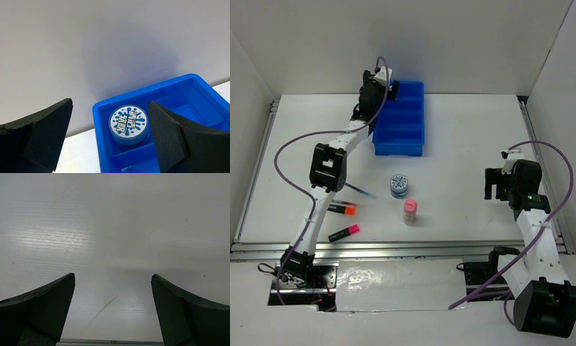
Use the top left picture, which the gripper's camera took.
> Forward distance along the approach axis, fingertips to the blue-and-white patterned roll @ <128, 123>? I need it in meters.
0.015 m
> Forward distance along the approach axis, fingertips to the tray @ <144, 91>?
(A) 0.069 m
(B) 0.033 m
(A)
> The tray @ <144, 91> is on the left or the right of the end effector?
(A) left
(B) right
(B)
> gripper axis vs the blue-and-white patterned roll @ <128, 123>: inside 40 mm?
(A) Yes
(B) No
(B)
